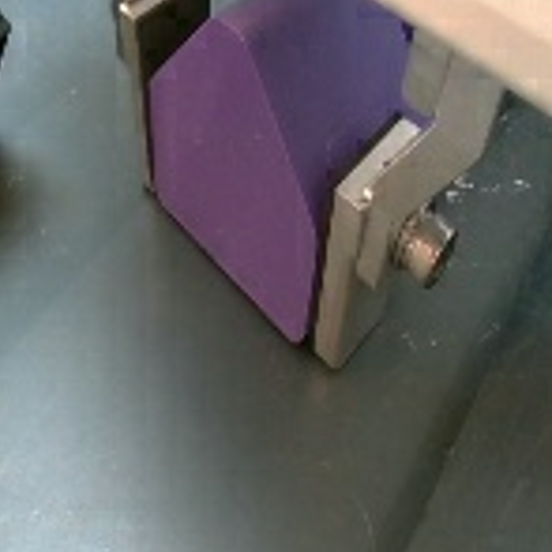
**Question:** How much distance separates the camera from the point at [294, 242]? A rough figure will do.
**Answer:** about 13 centimetres

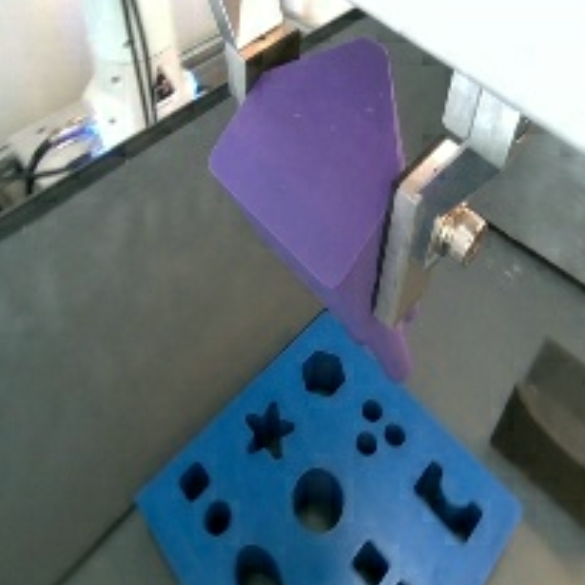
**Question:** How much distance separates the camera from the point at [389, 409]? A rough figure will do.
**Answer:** about 41 centimetres

